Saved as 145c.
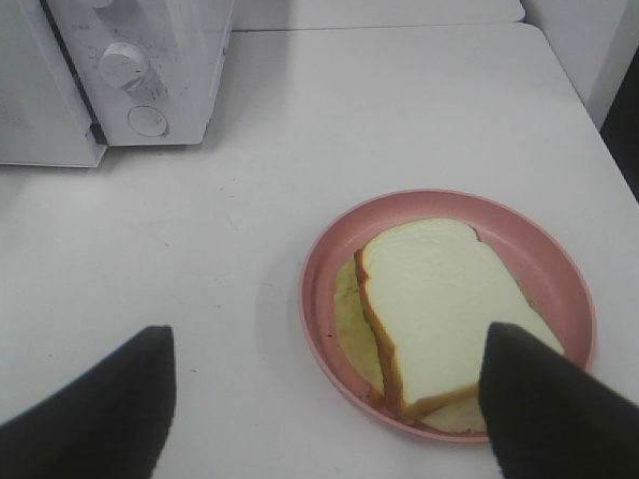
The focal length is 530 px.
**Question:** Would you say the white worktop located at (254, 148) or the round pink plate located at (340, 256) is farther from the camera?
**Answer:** The white worktop

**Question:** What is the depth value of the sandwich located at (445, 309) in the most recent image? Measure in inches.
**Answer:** 14.0 inches

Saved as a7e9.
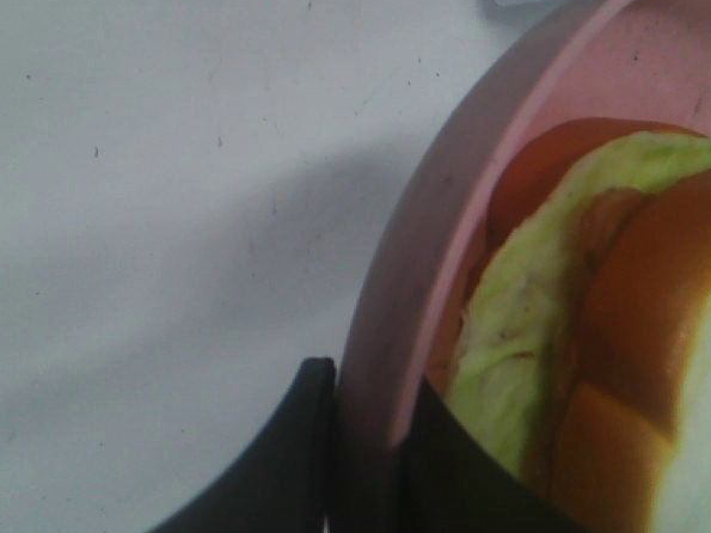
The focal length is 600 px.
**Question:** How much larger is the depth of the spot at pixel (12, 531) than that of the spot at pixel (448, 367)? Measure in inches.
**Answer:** 5.7 inches

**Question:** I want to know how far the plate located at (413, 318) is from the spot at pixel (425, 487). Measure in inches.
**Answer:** 0.9 inches

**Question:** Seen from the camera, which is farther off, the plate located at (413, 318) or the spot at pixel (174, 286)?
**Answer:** The spot at pixel (174, 286)

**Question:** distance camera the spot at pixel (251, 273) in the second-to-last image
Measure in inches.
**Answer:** 17.5 inches

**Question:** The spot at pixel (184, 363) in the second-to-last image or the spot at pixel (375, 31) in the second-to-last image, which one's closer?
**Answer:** The spot at pixel (184, 363) in the second-to-last image

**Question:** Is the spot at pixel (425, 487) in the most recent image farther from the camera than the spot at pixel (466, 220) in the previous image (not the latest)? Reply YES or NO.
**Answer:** NO

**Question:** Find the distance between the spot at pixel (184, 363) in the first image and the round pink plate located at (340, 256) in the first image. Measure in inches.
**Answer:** 5.7 inches

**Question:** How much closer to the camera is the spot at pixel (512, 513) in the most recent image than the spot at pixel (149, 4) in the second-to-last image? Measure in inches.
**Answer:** 13.8 inches

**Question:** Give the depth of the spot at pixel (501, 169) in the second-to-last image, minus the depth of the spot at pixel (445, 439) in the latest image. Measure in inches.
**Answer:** 16.9 inches

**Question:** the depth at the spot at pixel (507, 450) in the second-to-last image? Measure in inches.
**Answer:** 4.3 inches

